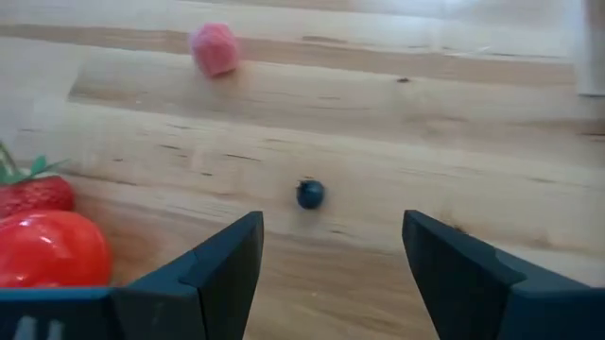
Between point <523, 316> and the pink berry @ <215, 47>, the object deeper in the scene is the pink berry @ <215, 47>.
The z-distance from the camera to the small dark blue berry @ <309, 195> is 15.3 cm.
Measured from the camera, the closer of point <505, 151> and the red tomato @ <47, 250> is the red tomato @ <47, 250>.
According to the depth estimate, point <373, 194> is 16.2 cm from the camera.
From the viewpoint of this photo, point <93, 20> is 21.5 cm away.
